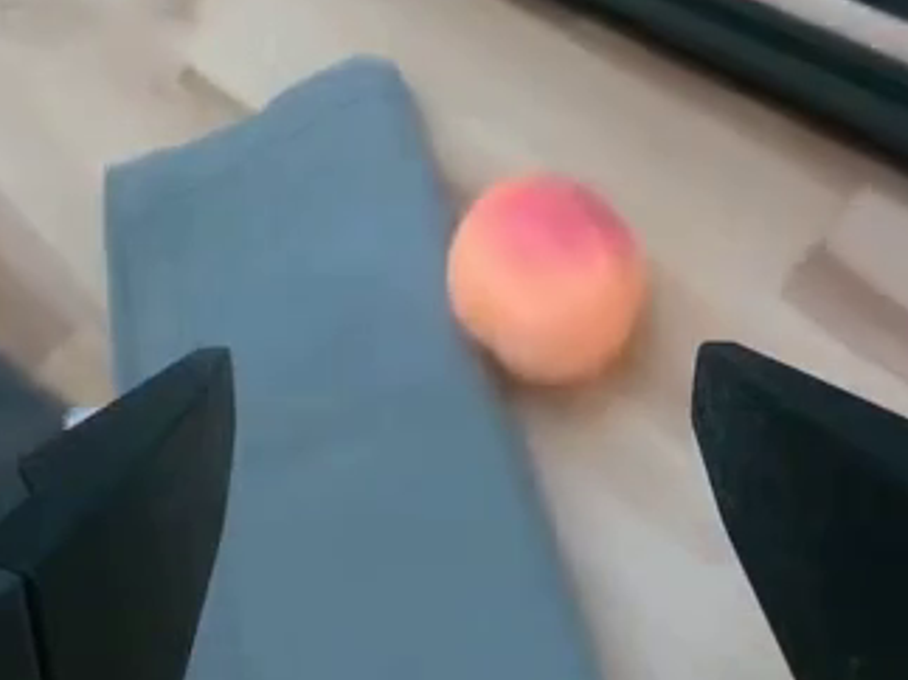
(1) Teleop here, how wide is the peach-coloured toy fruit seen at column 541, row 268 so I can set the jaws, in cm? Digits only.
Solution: 5.2
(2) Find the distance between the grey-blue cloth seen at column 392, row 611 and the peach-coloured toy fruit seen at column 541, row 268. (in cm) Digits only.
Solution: 9.3
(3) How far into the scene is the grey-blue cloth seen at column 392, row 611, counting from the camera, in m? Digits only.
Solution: 0.227
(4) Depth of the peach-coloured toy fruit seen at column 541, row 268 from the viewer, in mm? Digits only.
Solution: 226
